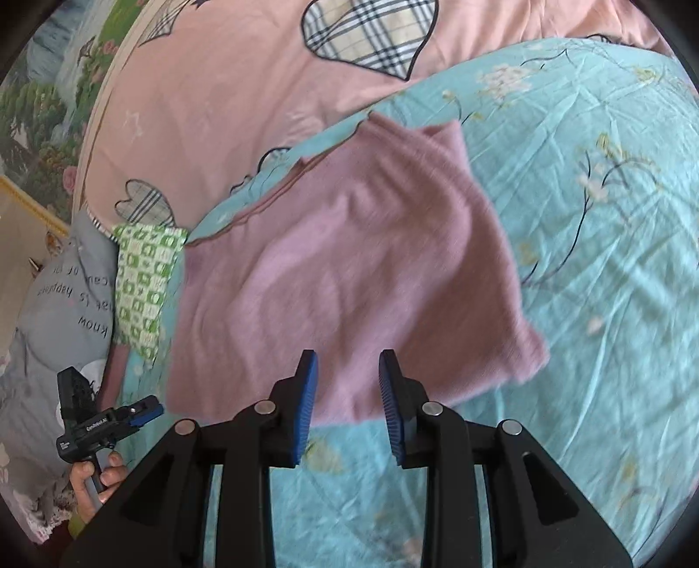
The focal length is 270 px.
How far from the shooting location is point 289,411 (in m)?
0.079

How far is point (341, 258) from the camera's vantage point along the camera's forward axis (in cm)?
24.4

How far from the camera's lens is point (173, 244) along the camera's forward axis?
0.532 m

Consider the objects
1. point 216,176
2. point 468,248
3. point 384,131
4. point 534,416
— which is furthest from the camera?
point 216,176

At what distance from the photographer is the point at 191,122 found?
31.7 centimetres

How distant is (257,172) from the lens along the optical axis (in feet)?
1.426

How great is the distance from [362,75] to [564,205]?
0.310 metres

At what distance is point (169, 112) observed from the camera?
29.0 cm

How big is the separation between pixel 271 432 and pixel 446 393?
0.116 meters

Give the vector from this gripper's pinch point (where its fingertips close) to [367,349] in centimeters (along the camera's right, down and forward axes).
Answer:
(1.4, 1.0, 7.1)

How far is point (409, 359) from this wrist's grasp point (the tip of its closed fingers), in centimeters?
6.9

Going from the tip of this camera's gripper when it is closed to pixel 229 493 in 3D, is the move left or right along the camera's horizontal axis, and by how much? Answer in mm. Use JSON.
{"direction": "left", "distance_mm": 28}

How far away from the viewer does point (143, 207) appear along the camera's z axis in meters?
0.462

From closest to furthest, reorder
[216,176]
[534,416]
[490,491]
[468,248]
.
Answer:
1. [490,491]
2. [534,416]
3. [468,248]
4. [216,176]

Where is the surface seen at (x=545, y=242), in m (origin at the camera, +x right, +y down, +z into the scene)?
(0.144, -0.033, 0.156)

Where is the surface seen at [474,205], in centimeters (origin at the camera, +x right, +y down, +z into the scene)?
(9.4, -6.1, 17.8)

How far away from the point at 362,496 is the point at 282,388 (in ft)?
0.559

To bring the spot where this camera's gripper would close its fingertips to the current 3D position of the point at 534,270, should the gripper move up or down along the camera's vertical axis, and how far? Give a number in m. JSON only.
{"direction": "up", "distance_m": 0.049}

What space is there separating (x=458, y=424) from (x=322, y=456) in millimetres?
198

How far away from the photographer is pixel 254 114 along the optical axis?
0.332 metres

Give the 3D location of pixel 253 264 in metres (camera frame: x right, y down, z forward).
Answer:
(-0.114, -0.028, 0.311)

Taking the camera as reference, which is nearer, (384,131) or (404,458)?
(404,458)

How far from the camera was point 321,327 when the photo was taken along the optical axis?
22.7 centimetres

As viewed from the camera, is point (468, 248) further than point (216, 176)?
No

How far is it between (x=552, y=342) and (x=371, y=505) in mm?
188

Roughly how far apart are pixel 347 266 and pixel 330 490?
0.688 feet

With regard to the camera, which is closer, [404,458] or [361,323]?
[404,458]
